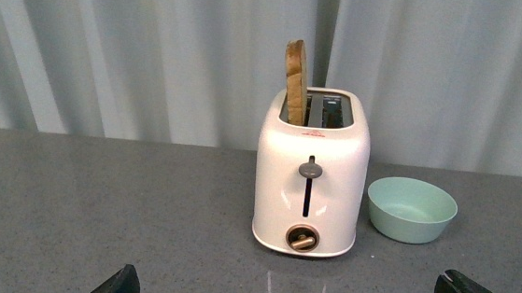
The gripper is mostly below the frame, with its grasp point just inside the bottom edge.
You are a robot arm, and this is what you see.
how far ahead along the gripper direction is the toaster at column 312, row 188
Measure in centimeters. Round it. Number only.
28
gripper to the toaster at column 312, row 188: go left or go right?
right
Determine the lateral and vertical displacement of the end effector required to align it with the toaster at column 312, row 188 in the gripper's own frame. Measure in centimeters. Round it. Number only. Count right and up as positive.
6, -12
